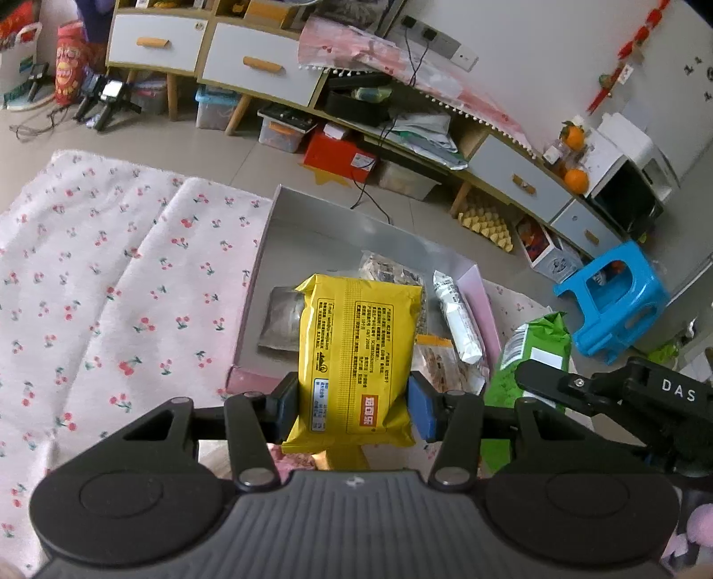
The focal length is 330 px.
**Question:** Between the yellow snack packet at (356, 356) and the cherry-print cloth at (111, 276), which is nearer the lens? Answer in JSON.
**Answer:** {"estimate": "yellow snack packet"}

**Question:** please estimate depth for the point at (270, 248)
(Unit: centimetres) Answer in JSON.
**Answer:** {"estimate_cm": 31.2}

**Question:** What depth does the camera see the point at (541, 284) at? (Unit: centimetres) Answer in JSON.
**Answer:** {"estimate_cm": 128.1}

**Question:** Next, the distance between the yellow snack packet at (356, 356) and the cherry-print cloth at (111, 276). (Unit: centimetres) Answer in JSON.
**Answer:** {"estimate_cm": 22.6}

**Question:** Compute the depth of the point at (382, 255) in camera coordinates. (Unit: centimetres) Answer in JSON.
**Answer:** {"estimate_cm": 37.2}

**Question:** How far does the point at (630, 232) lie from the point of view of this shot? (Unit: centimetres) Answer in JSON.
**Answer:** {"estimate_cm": 109.0}

